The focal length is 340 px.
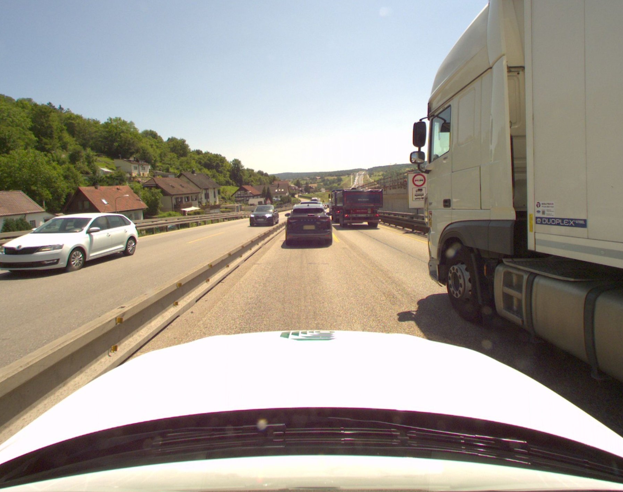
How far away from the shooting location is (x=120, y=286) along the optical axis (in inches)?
267

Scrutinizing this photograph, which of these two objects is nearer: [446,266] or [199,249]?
[446,266]

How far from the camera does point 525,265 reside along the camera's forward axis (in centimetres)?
328

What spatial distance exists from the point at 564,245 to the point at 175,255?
10.6 metres

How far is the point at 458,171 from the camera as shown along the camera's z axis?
4.28 meters

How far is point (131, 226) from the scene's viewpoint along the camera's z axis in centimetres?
1123

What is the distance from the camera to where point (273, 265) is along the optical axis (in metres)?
8.68

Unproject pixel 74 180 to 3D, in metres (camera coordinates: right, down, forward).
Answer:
(-43.71, -11.96, 59.76)

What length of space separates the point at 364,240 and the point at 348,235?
2.05m

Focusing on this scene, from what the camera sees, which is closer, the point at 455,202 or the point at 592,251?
the point at 592,251

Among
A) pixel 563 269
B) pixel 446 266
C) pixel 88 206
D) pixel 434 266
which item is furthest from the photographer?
pixel 88 206

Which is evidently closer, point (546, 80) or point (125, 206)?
point (546, 80)

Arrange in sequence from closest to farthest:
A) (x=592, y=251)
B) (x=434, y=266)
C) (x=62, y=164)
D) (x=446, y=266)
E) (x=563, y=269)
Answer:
(x=592, y=251)
(x=563, y=269)
(x=446, y=266)
(x=434, y=266)
(x=62, y=164)

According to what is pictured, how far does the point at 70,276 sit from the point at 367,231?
46.1 ft

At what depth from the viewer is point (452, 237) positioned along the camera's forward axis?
4546 millimetres

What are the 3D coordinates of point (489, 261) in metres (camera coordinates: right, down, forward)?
(1.92, 0.15, 3.74)

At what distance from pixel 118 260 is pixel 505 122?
34.1ft

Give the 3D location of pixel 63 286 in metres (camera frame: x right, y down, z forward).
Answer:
(-5.06, 0.80, 6.88)

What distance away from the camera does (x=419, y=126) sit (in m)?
4.86

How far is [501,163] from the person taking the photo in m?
3.35

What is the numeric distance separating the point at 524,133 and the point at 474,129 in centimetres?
97

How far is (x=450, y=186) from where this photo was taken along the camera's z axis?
14.9ft

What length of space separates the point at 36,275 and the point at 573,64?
409 inches
